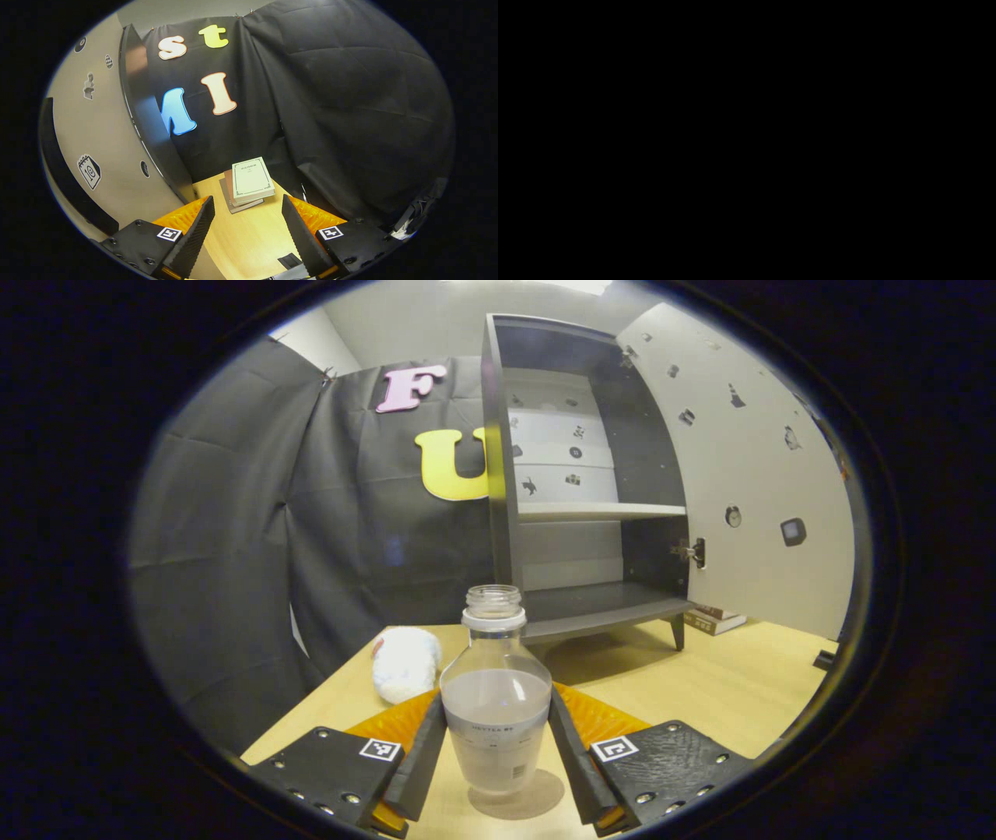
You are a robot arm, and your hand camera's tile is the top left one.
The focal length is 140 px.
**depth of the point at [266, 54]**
743 mm

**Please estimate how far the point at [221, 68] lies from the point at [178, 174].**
766 mm

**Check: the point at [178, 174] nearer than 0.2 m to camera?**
no

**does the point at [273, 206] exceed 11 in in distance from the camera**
yes

